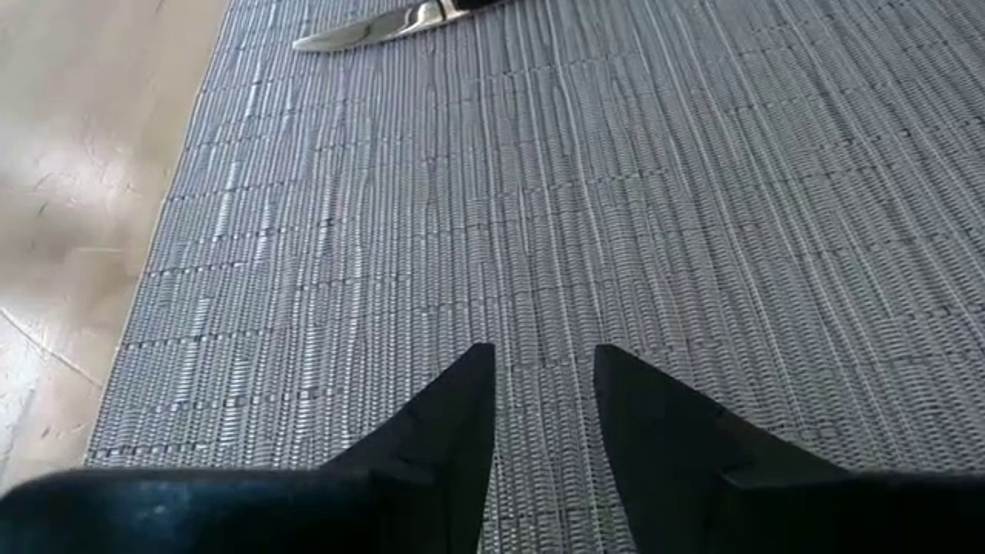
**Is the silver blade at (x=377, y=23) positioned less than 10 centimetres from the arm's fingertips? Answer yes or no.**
no

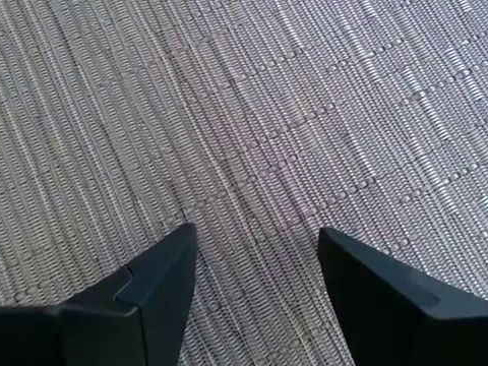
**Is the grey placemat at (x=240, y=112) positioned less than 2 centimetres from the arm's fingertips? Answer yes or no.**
no

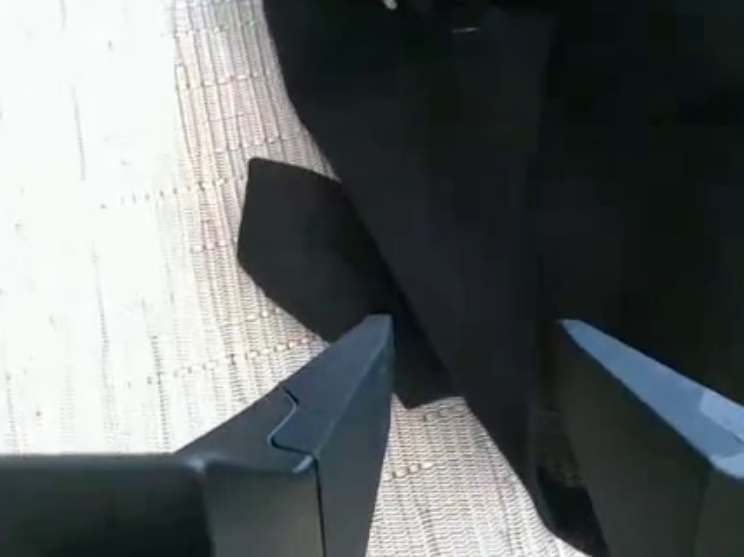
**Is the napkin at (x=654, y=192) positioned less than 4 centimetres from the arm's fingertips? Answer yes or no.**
no

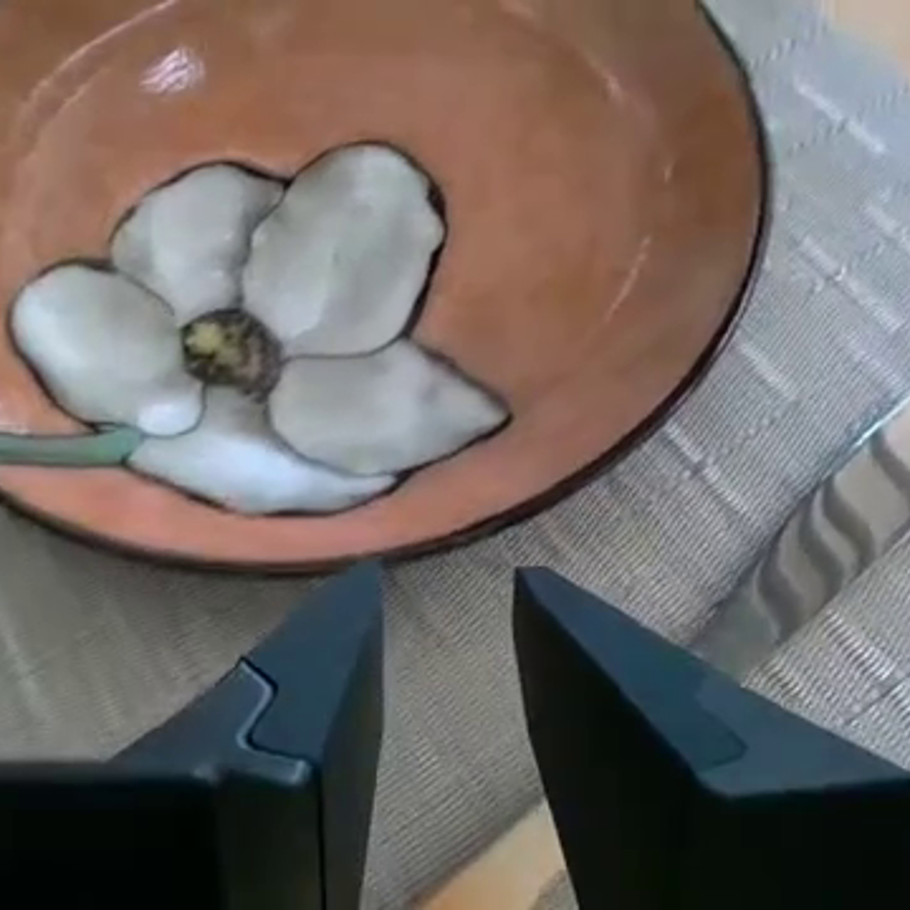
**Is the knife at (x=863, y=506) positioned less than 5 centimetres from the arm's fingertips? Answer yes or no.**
no

